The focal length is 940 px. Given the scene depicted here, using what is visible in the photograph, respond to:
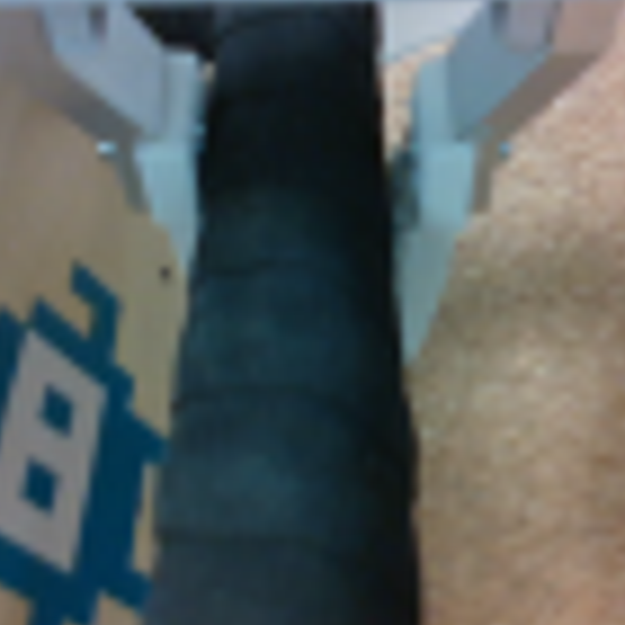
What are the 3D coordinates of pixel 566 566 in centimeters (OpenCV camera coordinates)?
(6.0, 6.1, 22.3)

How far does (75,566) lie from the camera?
151mm

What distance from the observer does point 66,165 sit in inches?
7.48

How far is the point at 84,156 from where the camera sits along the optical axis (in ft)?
0.645

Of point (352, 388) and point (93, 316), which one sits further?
point (93, 316)

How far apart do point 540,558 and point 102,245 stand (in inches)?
5.00

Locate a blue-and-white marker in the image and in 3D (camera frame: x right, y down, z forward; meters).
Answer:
(49, 441), at (-0.044, 0.021, 0.158)

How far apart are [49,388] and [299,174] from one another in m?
0.060

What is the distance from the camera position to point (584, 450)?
9.35 inches

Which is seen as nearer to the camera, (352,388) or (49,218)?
(352,388)

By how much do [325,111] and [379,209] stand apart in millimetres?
19

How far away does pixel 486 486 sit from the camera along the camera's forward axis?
244 mm

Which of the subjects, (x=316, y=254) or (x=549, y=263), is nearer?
(x=316, y=254)

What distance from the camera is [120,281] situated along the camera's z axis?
0.196 m

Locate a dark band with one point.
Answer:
(290, 397)

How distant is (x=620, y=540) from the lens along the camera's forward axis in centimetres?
22.1

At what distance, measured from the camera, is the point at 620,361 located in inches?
9.71

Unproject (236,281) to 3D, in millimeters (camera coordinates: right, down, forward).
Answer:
(-11, -5, 136)
